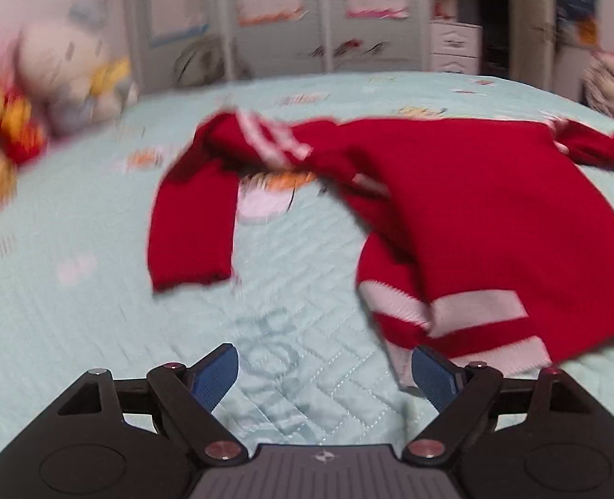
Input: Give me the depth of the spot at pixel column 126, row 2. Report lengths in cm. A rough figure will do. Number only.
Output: 176
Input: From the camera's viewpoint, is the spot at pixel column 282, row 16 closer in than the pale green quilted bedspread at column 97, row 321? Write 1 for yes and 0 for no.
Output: 0
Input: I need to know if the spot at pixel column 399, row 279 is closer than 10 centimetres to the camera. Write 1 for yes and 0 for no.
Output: 0
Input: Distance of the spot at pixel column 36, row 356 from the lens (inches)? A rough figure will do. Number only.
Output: 8
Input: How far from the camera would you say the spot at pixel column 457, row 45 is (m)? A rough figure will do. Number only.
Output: 2.00
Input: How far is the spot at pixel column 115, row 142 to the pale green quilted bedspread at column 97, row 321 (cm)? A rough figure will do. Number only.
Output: 70
